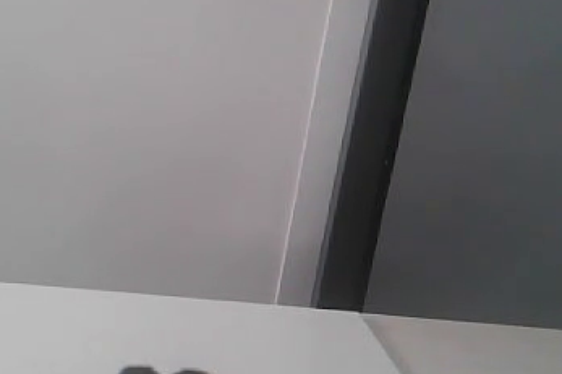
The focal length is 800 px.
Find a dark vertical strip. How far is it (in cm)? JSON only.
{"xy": [345, 233], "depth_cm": 110.8}
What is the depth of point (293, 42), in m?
1.05
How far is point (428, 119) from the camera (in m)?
1.05
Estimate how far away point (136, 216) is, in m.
1.10
